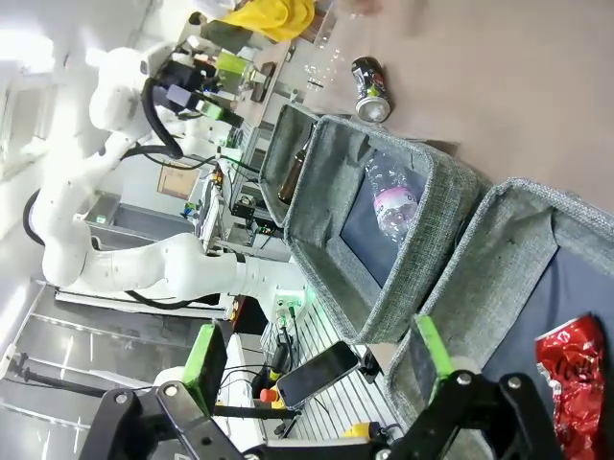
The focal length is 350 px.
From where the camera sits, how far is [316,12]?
2059 mm

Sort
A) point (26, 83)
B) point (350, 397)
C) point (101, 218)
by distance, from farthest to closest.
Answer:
point (101, 218)
point (26, 83)
point (350, 397)

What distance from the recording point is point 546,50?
0.905 feet

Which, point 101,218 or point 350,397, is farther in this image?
point 101,218

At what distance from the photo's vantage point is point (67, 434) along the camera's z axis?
6.309ft

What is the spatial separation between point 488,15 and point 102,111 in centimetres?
64.3

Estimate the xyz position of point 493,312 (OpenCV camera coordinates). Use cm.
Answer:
(17.2, 7.1, 28.6)

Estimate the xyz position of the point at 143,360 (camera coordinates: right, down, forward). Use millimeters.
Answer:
(-1515, 1148, 2822)

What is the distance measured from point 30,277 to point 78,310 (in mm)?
621

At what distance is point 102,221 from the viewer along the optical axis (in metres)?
4.35

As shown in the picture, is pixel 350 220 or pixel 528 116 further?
pixel 350 220

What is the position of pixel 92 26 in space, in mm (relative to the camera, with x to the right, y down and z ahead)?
(-2149, -2096, 2545)

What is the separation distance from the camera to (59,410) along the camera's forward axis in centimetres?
204.4

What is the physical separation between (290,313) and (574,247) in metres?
0.80

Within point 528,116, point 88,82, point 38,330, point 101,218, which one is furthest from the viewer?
point 101,218

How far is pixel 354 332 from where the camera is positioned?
0.38 m

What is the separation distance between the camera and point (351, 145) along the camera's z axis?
54.7cm

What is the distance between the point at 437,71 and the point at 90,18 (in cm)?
356.8

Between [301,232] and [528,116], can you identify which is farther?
[301,232]

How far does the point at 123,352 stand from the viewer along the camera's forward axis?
2.78 meters

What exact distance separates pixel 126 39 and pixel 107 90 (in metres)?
4.47

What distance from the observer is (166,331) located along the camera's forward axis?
3.24 metres

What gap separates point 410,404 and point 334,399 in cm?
51.0
